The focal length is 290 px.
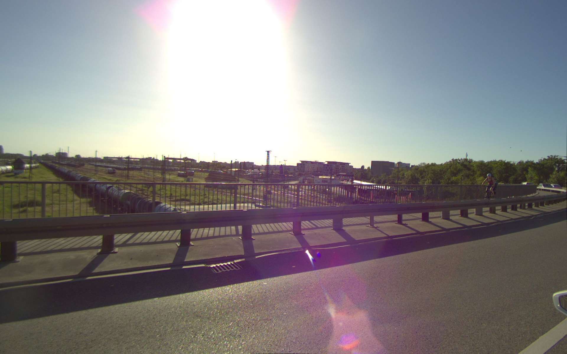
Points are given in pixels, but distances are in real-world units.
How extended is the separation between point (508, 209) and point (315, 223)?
11088mm

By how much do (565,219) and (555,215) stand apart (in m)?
1.63

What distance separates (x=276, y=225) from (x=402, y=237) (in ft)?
10.5

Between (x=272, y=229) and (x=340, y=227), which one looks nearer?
(x=272, y=229)

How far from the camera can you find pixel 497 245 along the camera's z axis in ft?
22.0

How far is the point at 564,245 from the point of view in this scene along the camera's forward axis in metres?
6.78

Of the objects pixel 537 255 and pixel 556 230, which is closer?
pixel 537 255

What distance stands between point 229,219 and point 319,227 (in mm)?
2771

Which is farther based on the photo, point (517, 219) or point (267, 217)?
point (517, 219)

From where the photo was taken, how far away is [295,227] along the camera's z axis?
707 centimetres

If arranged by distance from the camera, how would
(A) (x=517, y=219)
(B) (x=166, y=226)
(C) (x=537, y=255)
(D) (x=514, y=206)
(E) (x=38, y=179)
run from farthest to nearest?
(D) (x=514, y=206), (A) (x=517, y=219), (E) (x=38, y=179), (C) (x=537, y=255), (B) (x=166, y=226)

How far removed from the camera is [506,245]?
21.9 feet

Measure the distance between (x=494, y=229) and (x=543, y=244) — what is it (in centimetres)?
184

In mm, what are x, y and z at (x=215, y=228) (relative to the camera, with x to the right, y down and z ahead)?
(-1696, 1147, 7063)

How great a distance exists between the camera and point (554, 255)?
592 centimetres

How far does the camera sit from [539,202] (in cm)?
1755

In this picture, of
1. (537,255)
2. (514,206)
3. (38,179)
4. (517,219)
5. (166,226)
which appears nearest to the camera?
(166,226)

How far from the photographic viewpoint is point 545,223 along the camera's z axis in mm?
10421

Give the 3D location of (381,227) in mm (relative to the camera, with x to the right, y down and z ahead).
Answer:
(2699, 1301, 8177)

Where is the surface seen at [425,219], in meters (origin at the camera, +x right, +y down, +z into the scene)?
(4.75, 1.30, 9.84)

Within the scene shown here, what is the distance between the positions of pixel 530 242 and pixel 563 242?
97 centimetres

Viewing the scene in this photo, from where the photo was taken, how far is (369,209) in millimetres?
8057

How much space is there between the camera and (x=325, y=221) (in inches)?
338
